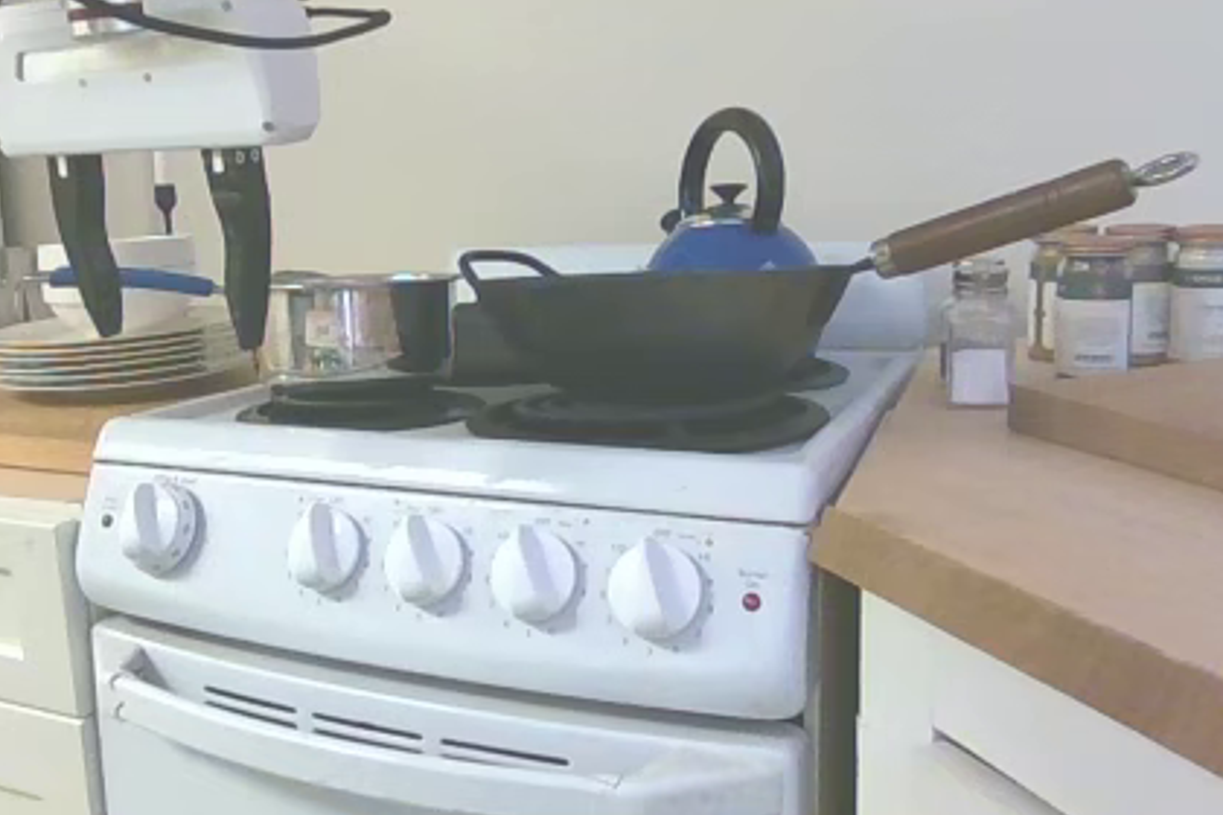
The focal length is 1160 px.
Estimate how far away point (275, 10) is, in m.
0.528
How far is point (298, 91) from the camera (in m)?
0.536
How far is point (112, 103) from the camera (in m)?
0.574
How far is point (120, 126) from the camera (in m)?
0.574
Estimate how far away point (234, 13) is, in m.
0.516
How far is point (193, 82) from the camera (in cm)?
54.5
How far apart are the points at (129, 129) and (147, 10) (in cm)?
6.3
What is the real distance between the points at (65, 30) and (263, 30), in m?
0.126
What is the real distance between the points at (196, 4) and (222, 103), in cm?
4.5
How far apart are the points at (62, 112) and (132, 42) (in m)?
0.061
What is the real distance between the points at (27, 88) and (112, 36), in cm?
6.7
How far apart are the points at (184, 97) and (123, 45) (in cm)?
4.7
